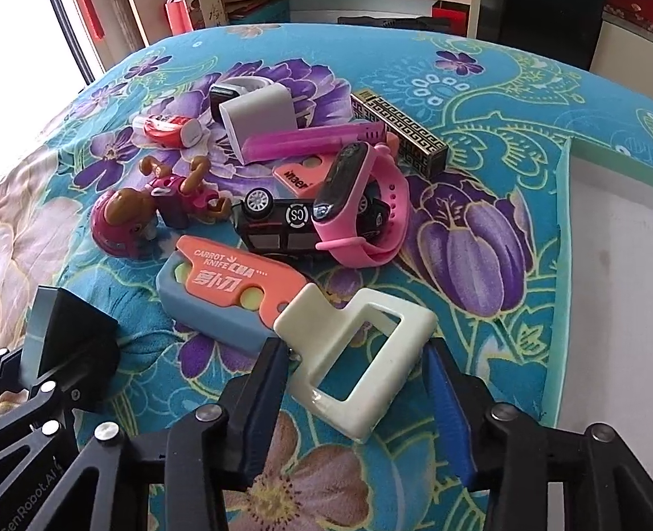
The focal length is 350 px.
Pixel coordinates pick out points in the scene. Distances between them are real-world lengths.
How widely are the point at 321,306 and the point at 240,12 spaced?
5.125ft

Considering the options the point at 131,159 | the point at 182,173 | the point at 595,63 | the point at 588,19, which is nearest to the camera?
the point at 182,173

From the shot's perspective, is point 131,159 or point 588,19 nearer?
point 131,159

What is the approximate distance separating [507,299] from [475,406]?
85 millimetres

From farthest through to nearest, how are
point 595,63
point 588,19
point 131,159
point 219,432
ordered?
point 595,63
point 588,19
point 131,159
point 219,432

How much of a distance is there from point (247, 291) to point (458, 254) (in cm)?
10.2

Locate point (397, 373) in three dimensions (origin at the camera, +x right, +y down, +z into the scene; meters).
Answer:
(0.022, 0.034, 0.105)

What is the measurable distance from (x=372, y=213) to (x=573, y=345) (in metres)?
0.111

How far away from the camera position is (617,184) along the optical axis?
15.9 cm

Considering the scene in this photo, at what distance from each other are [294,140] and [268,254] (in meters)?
0.066

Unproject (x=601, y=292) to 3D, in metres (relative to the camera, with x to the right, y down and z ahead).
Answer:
(0.137, 0.015, 0.135)

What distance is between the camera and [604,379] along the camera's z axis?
0.113 m

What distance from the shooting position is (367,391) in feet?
0.341

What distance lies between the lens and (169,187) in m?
0.173

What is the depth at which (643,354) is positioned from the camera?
112 millimetres

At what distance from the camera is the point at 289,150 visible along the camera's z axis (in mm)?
181

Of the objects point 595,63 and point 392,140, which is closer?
point 392,140

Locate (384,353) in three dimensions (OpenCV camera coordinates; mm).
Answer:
(19, 29, 110)

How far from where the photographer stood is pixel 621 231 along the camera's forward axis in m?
0.151

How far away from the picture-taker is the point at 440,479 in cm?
10.8

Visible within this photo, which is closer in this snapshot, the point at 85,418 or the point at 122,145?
the point at 85,418

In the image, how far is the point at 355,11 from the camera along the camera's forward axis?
51.02 inches

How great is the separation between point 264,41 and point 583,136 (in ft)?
1.098
